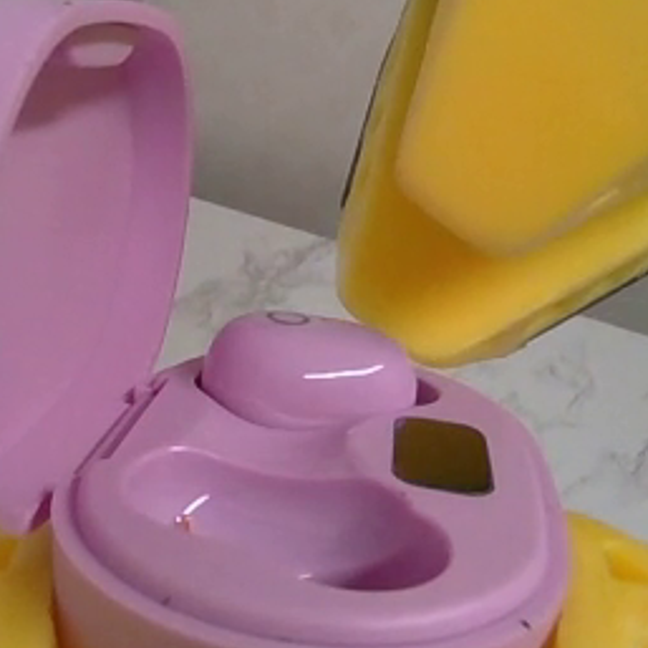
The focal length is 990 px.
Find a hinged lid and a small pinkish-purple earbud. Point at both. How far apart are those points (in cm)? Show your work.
Hinged lid: pixel (28, 182), depth ≈ 8.6 cm
Small pinkish-purple earbud: pixel (281, 366), depth ≈ 9.0 cm
Gap in the image plane ≈ 2.8 cm
Depth gap = 9.0 − 8.6 = 0.4 cm
Total distance = √(gap in the image plane² + depth gap²) = √(2.8² + 0.4²) = 2.8 cm
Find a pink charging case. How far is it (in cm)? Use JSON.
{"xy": [313, 540], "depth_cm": 7.6}
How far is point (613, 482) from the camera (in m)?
0.567
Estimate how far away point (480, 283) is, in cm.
12.0
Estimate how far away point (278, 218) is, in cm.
90.0
